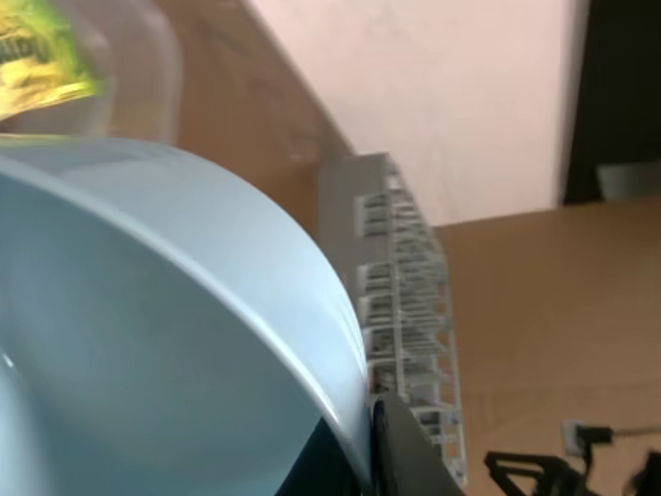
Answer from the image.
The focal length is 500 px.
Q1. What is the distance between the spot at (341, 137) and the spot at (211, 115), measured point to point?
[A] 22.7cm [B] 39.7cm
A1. B

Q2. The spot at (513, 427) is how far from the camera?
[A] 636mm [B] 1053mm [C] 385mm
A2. B

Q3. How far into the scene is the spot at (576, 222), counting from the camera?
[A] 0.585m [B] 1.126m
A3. B

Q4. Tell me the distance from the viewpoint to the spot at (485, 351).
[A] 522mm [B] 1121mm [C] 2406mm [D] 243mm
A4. B

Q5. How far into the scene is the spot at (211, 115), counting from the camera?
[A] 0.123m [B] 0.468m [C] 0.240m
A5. B

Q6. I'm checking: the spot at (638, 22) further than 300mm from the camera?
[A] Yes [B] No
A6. A

